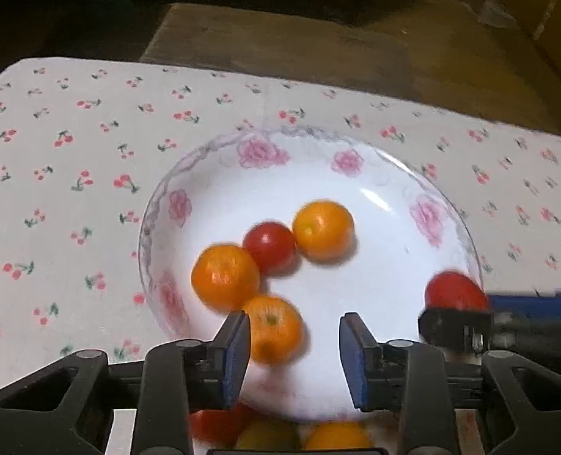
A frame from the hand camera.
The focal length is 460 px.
### I want to know how far the point at 354,30 is from the camera. Answer in mm. Roughly is fine. Reply in plain English.
The point at 354,30 is at a depth of 494 mm.

### I want to know how far the point at 246,162 is from the camera. Answer in mm. Roughly is fine. Reply in plain English.
The point at 246,162 has a depth from the camera of 285 mm.

### Length of the straight line joining the point at 153,63 and the point at 98,408? Answer in mm. Roughly is fine. Reply in plain English.
The estimated distance from the point at 98,408 to the point at 153,63 is 374 mm.

### At what distance from the camera does the point at 153,63 appear? Answer in mm. Roughly is fine. Reply in plain English.
The picture puts the point at 153,63 at a depth of 394 mm.

